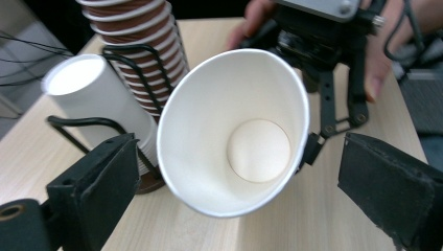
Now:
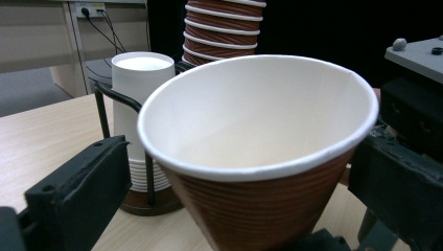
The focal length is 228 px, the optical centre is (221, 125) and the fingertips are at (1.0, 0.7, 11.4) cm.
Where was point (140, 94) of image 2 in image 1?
[96, 108]
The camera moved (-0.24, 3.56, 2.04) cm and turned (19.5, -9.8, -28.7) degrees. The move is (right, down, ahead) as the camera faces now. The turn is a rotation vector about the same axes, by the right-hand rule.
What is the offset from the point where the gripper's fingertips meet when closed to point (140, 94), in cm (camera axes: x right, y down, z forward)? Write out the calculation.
In image 1: (96, 108)
Lens distortion: small
With the camera's turn undone = (96, 108) rotated by (-19.5, 9.8, 28.7) degrees = (145, 137)
Shift in y = 137 − 94 = 43 px
Pixels from centre = 137 − 125 = 12 px
Depth = (focal length × move down − pixels from centre × move ahead) ÷ shift = (228 × 3.56 − 12 × 2.04) ÷ 43 = (811.68 − 24.48) ÷ 43 = 787.2 ÷ 43 = 18.3 cm
Right of the camera = (x − centre x) × depth ÷ focal length = (140 − 221) × 18.3 ÷ 228 = -6.5 cm
Down from the camera = (y − centre y) × depth ÷ focal length = (94 − 125) × 18.3 ÷ 228 = -2.5 cm
From the fingertips = (right, down, depth) − fingertips = (-6.5, -2.5, 18.3) − (1.0, 0.7, 11.4) = (-7.5, -3.2, 6.9) cm
Is that point where the fingertips would close? no
